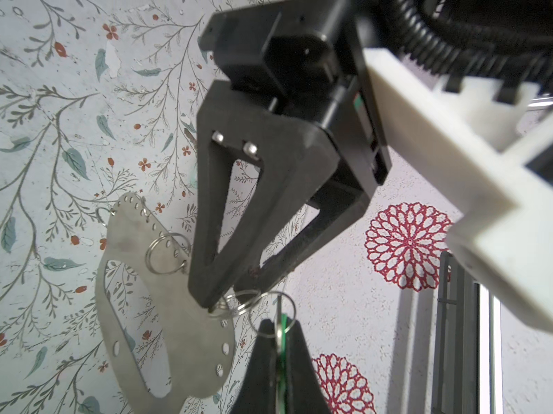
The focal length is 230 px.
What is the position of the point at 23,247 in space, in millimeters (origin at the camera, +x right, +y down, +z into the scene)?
(-223, 33, 210)

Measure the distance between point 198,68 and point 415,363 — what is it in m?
0.632

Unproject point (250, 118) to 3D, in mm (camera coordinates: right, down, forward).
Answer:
(-9, -30, 83)

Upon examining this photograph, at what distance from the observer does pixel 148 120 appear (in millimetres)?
287

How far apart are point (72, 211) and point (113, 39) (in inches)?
6.93

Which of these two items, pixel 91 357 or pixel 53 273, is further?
pixel 91 357

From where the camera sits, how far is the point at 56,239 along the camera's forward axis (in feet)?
0.744

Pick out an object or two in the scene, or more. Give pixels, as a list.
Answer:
- keyring (251, 304)

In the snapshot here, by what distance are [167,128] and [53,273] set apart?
0.621 feet

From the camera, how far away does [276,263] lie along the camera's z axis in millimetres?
122

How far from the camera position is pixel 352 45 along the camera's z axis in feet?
0.212

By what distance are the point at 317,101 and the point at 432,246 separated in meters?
0.594

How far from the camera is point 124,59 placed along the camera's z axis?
259 millimetres

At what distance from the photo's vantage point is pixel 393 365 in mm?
476

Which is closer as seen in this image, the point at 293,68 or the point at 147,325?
the point at 293,68

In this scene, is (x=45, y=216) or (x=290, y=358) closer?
(x=290, y=358)

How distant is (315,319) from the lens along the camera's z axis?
0.585 meters

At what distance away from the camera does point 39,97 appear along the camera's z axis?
208mm
